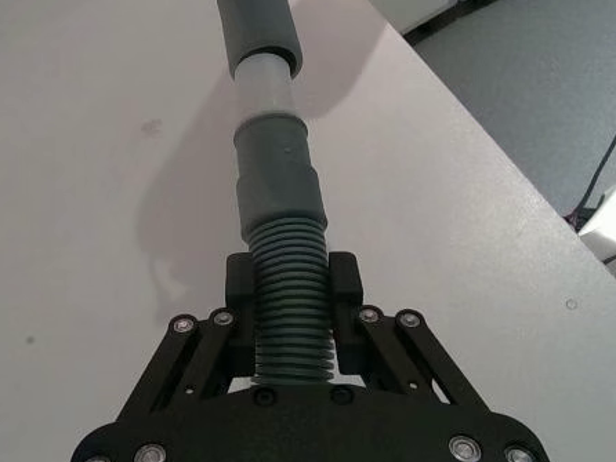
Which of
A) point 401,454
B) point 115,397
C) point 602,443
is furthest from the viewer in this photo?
point 115,397

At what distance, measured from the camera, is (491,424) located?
0.12 meters

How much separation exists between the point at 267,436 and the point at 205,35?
1.637 ft

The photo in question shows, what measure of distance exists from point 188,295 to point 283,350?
0.19m

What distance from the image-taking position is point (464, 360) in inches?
11.06

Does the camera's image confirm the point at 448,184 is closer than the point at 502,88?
Yes

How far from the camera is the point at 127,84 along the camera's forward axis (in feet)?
1.69

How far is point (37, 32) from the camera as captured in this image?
63.1 centimetres

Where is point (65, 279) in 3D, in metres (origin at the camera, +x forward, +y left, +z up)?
(0.372, 0.169, -0.034)

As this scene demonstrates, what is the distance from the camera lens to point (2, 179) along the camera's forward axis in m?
0.46

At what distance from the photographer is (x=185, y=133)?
0.45 m

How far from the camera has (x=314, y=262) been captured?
17.6cm

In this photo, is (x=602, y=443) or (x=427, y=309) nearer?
(x=602, y=443)

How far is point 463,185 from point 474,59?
1.19 m

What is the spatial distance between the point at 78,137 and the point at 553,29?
1.35 m

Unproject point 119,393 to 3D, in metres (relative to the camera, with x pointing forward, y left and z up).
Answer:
(0.305, 0.106, -0.092)

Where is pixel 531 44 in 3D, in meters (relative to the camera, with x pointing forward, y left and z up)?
(1.405, -0.574, 0.481)

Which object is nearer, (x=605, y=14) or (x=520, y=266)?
(x=520, y=266)

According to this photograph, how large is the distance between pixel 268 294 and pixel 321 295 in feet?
0.05

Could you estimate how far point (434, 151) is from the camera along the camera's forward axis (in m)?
0.38

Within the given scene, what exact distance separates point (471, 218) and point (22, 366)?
0.950 ft

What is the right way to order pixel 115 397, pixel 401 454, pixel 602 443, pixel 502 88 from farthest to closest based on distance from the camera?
pixel 502 88 > pixel 115 397 > pixel 602 443 > pixel 401 454

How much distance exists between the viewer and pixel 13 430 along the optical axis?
300 millimetres
